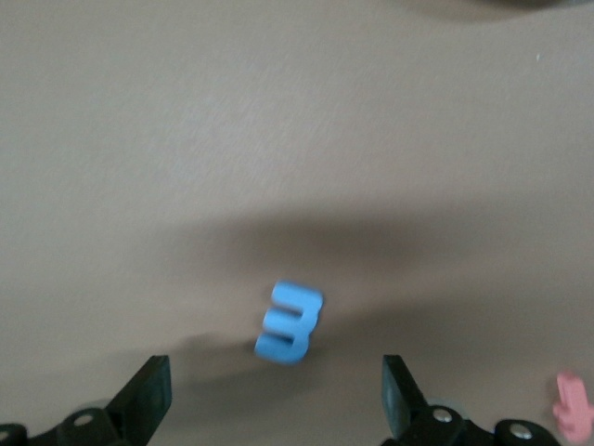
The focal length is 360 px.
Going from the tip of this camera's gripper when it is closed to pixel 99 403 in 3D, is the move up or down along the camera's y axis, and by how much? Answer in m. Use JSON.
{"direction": "down", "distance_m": 0.027}

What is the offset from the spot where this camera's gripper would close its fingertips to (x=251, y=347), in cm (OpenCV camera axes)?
(-1.4, -0.2, 1.5)

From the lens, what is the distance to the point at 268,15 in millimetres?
161

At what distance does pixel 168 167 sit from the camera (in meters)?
0.167

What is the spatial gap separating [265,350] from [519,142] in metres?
0.157

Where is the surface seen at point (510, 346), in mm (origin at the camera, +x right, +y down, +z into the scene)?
(108, 61, 183)

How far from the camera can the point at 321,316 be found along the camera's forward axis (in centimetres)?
17.8

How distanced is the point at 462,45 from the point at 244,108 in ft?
0.344

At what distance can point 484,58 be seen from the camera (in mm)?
166

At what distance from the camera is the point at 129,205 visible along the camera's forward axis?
169mm

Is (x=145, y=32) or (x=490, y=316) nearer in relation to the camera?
(x=145, y=32)

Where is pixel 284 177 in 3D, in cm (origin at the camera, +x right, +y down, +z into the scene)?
(-0.7, -2.3, 16.9)

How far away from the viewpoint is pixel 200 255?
17.2 centimetres

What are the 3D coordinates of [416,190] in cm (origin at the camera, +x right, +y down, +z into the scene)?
(5.6, -1.8, 17.2)

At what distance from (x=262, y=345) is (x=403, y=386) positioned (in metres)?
0.073

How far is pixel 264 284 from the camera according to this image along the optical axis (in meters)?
0.175

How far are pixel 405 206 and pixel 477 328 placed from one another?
73mm

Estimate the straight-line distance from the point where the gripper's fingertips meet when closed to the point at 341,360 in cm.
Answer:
3.6

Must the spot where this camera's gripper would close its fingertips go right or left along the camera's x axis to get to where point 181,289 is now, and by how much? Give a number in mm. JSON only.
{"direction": "left", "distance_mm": 47}

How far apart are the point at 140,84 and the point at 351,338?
6.17 inches

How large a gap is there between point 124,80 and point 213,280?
100 millimetres

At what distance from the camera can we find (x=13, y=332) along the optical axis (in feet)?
0.570

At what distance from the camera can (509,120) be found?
0.170 meters
